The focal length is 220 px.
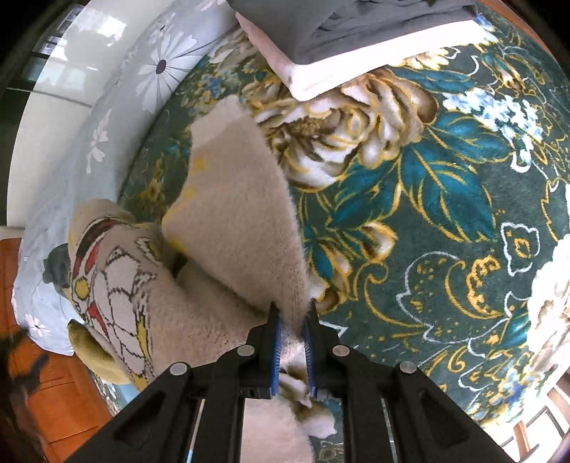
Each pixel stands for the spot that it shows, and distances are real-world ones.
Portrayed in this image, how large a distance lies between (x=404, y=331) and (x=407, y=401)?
5.37 inches

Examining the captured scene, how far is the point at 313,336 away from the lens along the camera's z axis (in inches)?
3.61

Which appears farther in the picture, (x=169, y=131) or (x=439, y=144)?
(x=169, y=131)

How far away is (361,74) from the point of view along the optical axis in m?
0.17

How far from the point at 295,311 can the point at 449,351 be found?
160 millimetres

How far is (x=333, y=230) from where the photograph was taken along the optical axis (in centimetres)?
19.3

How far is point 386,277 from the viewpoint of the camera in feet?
0.57

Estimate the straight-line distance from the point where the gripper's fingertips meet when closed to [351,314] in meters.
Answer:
0.08

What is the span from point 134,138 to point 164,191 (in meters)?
0.18

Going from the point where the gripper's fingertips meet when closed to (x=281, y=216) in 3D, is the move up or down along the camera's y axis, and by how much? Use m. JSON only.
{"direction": "up", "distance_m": 0.058}

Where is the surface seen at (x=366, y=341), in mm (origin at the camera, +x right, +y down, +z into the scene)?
(71, 83, 182)

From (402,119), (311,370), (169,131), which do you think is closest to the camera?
(311,370)

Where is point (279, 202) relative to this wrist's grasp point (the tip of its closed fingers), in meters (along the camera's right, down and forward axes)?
(-0.007, -0.067, 0.006)

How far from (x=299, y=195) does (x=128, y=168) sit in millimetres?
394

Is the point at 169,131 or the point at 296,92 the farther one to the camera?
the point at 169,131

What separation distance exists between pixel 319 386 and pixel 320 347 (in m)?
0.02

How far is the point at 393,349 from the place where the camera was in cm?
17.1

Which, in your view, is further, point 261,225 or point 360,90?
point 360,90

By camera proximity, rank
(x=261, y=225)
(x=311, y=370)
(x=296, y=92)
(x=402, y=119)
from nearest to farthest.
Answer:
(x=311, y=370) → (x=261, y=225) → (x=402, y=119) → (x=296, y=92)

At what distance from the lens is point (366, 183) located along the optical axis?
0.18 metres

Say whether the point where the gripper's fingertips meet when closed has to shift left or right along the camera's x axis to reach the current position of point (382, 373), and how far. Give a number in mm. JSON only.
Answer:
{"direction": "right", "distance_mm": 33}

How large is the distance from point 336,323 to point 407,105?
0.23 meters

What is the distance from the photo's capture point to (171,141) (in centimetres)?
29.1

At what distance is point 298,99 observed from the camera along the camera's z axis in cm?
19.9

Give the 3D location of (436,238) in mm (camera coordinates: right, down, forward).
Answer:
(124, -11, 156)

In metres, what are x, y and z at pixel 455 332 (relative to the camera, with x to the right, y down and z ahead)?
(0.151, 0.074, 0.146)

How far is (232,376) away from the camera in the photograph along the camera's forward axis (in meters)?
0.06
